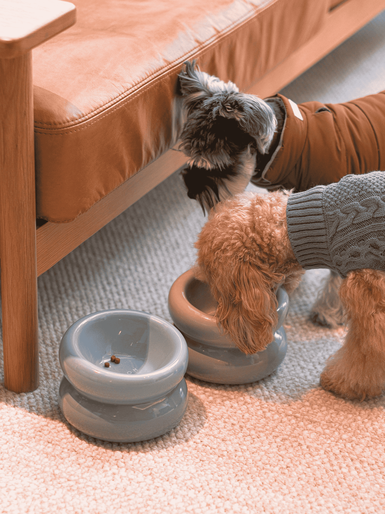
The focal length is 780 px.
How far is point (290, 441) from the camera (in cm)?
100.6
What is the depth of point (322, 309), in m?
1.231
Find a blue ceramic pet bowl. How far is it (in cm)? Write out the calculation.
Location: (125, 382)
Edge pixels: (96, 313), (149, 438)
Span in the image = √((149 − 96)² + (438 − 313)²) = 136 px
Actual span ≈ 16.7 cm
Distance from the camera = focal length × actual span / span in the image = 780 × 16.7 / 136 = 95.8 cm
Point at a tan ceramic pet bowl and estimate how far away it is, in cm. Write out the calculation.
Location: (214, 342)
Edge pixels: (168, 297), (269, 374)
Span in the image = √((269 − 168)² + (374 − 297)²) = 127 px
Actual span ≈ 17.3 cm
Distance from the camera = focal length × actual span / span in the image = 780 × 17.3 / 127 = 106.3 cm
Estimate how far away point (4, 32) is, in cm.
81.0
